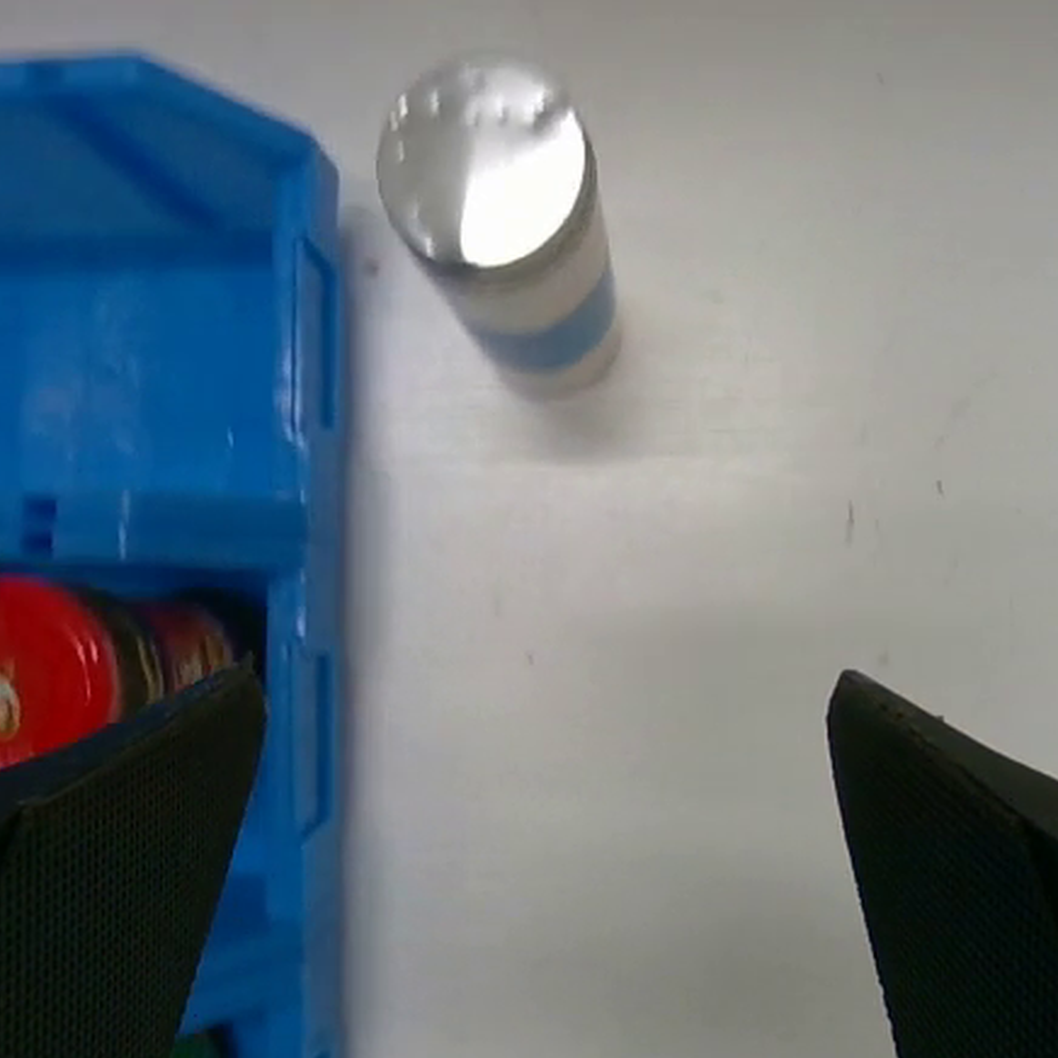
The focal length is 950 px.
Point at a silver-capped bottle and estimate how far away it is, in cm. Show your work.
Position in the image: (488, 173)
Edge pixels: (404, 239), (600, 209)
Span in pixels = sqrt((600 - 404)^2 + (239 - 209)^2) = 198 px
Physical span: about 5.4 cm
Distance = focal length * physical span / span in pixels = 950 * 5.4 / 198 = 25.9 cm
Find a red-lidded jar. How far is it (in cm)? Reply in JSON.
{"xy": [18, 666], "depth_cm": 26.8}
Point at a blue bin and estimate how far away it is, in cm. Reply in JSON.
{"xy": [74, 275], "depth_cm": 41.7}
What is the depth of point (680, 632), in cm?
39.0
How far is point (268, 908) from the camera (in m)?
0.343
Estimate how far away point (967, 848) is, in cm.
9.6
